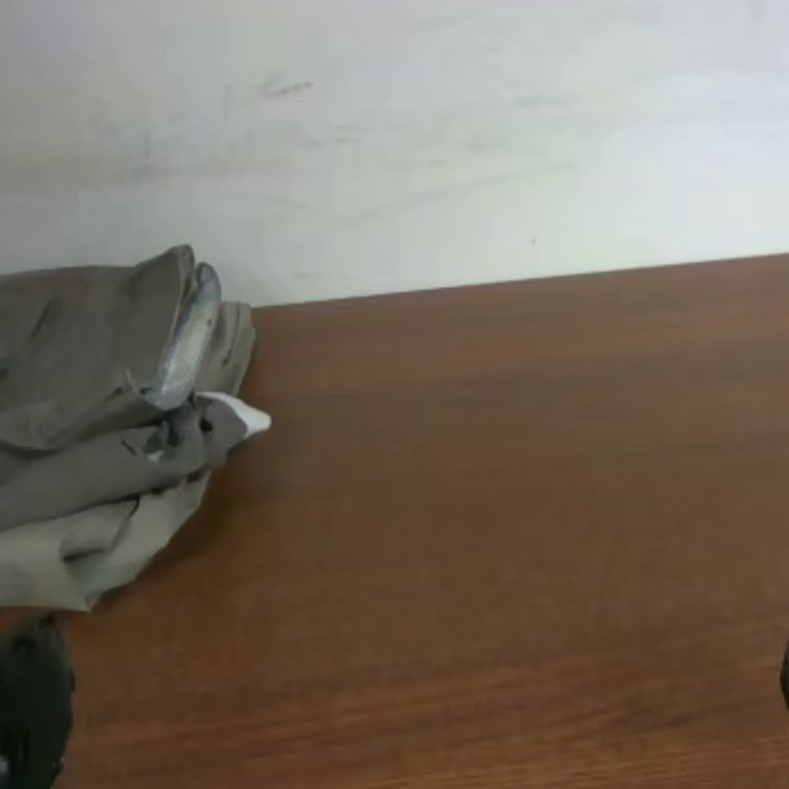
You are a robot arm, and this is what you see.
the garment at x=37, y=420 offset from the jaw tips along pointing direction (cm): 23.7
lateral gap from the jaws to the garment at x=37, y=420 (cm; count left as positive): 18.9
